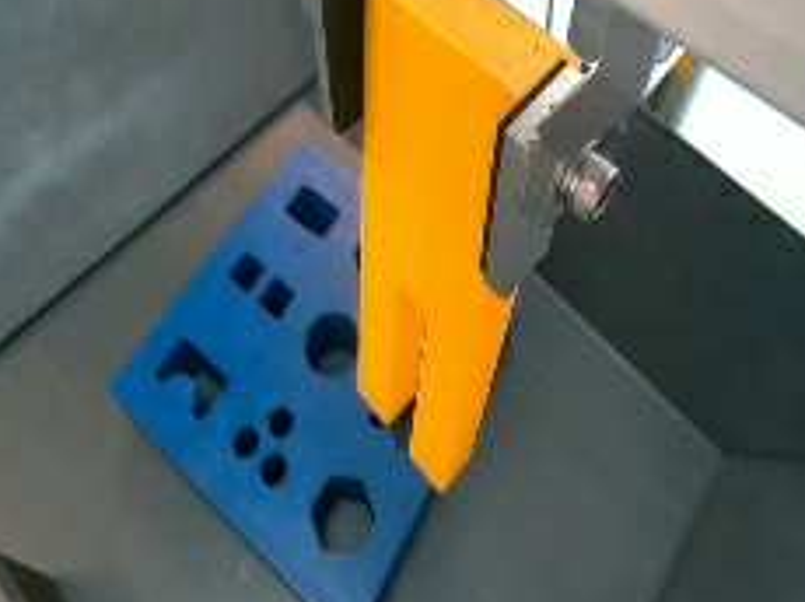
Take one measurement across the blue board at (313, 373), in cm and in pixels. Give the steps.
Actual span ~ 22.7 cm
Opposite edges: (208, 262), (429, 495)
Span in pixels = sqrt((429 - 208)**2 + (495 - 262)**2) = 321 px
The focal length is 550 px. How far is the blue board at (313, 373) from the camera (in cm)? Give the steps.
Distance = focal length * actual span / span in pixels = 550 * 22.7 / 321 = 38.9 cm
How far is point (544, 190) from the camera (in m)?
0.108
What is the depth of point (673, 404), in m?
0.454
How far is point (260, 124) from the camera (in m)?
0.572
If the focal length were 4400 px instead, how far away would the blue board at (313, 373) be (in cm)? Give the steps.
Distance = focal length * actual span / span in pixels = 4400 * 22.7 / 321 = 311.2 cm
